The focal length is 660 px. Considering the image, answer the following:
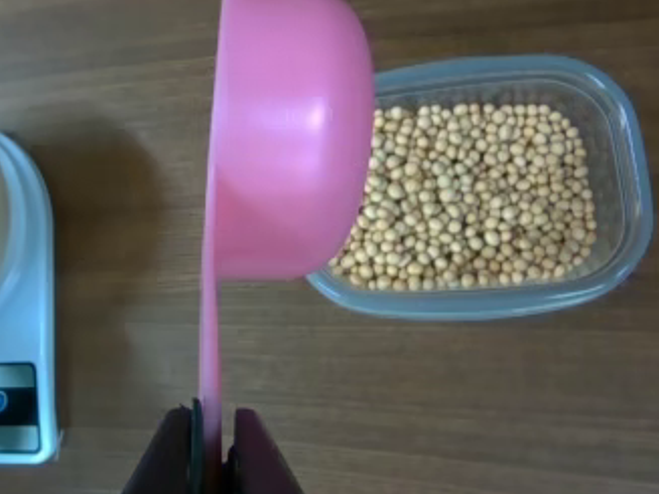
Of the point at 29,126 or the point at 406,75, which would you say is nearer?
the point at 406,75

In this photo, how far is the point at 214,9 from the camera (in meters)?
0.415

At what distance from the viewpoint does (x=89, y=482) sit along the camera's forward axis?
391 millimetres

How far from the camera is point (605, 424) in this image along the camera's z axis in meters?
0.373

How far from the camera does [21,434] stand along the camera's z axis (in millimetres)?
380

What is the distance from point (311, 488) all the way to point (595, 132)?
0.787ft

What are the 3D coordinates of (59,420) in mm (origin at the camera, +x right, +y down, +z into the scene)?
(-170, 110, 396)

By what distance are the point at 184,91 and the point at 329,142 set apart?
33.4 cm

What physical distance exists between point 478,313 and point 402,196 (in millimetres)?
66

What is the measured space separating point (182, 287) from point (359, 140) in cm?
31.1

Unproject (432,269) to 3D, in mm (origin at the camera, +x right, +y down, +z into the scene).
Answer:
(48, 10, 336)

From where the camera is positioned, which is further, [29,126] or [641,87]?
[29,126]

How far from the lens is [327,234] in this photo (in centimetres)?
11.0

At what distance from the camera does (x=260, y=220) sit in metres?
0.104

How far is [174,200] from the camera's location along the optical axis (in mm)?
405

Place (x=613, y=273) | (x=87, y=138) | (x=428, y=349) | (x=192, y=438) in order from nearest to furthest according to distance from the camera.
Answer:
(x=192, y=438) < (x=613, y=273) < (x=428, y=349) < (x=87, y=138)

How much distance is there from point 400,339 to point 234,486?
317mm

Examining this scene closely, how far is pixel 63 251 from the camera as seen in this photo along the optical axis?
40.7cm

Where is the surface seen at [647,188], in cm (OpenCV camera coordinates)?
(13.7, -2.7, 31.2)

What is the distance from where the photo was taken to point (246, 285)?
39.6cm

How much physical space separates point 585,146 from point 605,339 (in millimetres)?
104

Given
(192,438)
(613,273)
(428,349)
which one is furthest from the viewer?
(428,349)

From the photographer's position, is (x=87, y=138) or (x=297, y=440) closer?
(x=297, y=440)
